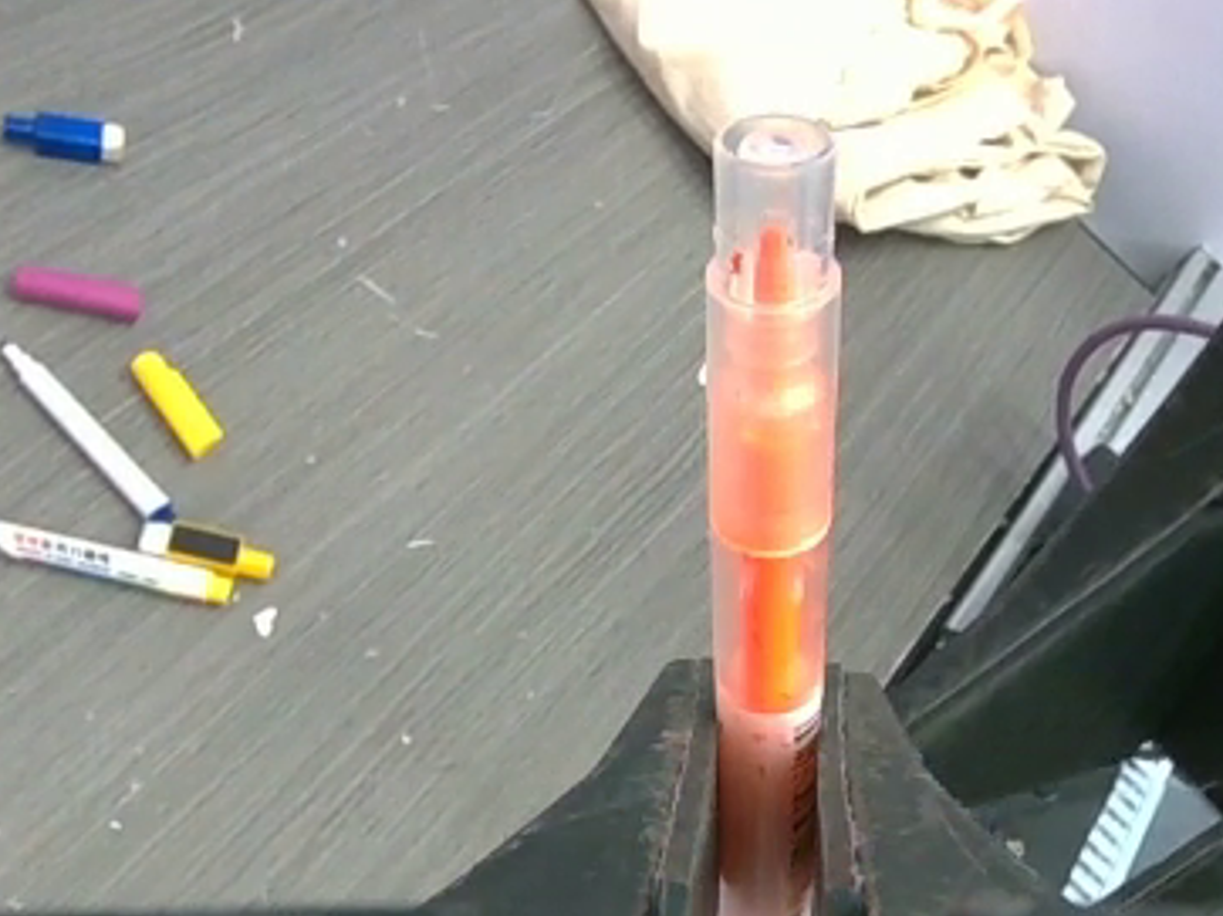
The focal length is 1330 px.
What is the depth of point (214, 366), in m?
0.491
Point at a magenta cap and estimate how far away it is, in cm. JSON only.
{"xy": [42, 285], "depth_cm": 46.5}
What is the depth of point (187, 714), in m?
0.432
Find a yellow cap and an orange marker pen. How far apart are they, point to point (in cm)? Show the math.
Yellow cap: at (201, 434), depth ≈ 46.8 cm
Orange marker pen: at (768, 275), depth ≈ 9.7 cm
Difference in the image plane ≈ 20.4 cm
Depth difference = 46.8 - 9.7 = 37.1 cm
Total distance = sqrt(difference in the image plane^2 + depth difference^2) = sqrt(20.4^2 + 37.1^2) = 42.3 cm
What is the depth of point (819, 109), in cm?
64.6
